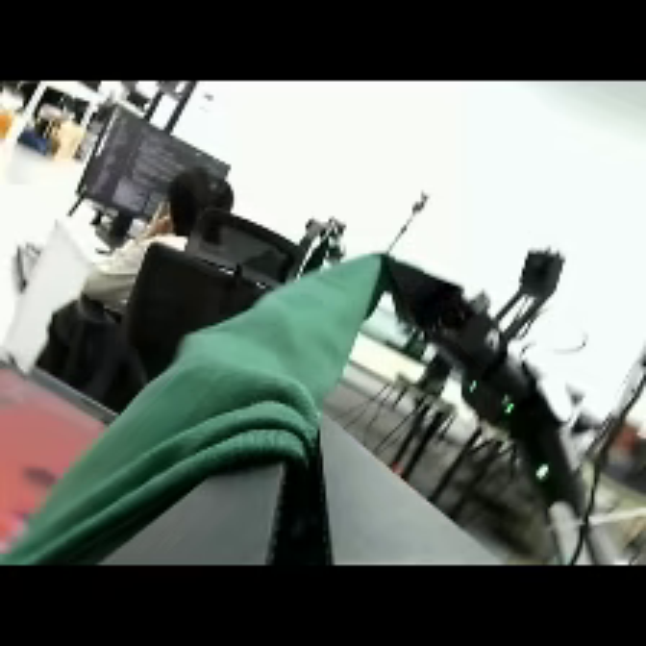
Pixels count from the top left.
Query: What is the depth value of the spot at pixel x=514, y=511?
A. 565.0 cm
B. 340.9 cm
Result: B
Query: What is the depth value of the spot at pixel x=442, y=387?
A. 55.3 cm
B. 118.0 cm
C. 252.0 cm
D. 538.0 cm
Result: C
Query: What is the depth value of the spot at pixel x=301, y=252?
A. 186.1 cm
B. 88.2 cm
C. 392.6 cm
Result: A
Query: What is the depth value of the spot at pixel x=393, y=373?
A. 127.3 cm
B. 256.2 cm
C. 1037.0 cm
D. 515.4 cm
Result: B
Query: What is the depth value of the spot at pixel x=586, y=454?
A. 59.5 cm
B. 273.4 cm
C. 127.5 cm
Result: B
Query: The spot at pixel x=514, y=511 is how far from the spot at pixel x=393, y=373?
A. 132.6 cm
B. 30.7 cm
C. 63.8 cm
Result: A
